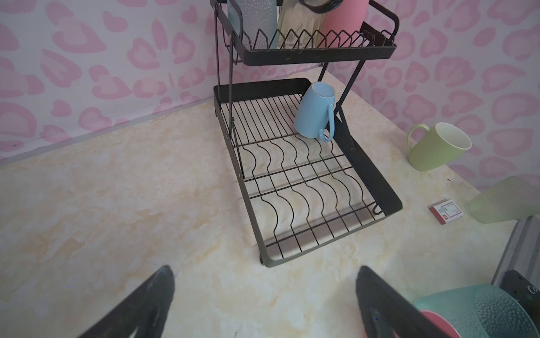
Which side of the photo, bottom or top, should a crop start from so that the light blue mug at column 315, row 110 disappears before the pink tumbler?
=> bottom
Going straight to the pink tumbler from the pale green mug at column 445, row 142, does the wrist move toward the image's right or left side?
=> left
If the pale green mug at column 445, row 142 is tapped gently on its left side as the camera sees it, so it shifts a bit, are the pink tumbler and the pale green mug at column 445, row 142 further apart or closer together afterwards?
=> further apart
